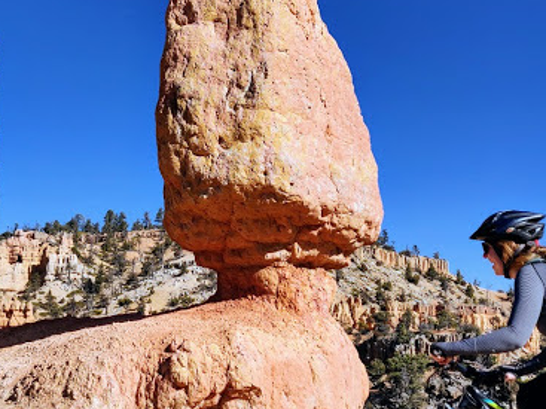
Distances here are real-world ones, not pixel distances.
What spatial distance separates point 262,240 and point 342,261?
1.55m

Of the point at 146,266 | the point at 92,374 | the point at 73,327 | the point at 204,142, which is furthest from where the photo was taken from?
the point at 146,266

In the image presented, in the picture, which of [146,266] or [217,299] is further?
[146,266]

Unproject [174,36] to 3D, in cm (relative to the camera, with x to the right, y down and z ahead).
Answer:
(-162, -275, 1124)

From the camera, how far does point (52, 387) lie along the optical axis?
8.79 meters

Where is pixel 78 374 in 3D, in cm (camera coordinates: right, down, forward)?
(-259, 225, 882)

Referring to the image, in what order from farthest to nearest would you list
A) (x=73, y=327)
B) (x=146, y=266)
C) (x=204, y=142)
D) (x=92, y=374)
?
(x=146, y=266) → (x=73, y=327) → (x=204, y=142) → (x=92, y=374)

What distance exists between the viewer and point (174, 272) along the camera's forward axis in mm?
58268

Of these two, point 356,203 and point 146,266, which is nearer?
point 356,203

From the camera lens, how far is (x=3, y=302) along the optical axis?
49.5 m

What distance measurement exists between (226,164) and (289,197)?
41.1 inches

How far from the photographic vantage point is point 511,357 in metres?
44.6

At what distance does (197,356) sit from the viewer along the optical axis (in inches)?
347

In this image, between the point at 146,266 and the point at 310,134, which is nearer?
the point at 310,134

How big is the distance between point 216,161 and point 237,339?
271 centimetres

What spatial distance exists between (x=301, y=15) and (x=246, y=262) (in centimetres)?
415

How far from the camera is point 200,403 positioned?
8809 mm

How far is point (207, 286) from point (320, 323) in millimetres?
40444

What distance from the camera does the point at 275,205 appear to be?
10.2 metres

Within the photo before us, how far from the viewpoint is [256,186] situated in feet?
33.2

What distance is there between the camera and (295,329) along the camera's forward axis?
1039cm

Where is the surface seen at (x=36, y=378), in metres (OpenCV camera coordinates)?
(-3.23, 2.38, 9.04)

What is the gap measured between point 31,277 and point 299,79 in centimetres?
5811
